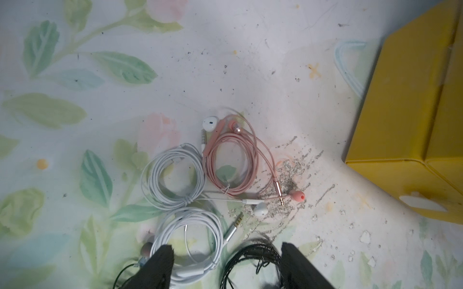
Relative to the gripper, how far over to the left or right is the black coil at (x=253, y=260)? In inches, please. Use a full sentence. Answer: Measured left/right from the fingertips, the black coil at (x=253, y=260) sits 1.2in to the right.
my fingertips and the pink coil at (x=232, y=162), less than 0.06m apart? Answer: nope
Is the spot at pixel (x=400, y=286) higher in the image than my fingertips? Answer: Nope.
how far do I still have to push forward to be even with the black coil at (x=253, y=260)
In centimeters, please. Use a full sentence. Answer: Looking down the gripper's axis, the fingertips are behind the black coil at (x=253, y=260) by 4.9cm.
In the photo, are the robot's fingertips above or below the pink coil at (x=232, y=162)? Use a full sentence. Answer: The robot's fingertips appear below the pink coil at (x=232, y=162) in the photo.
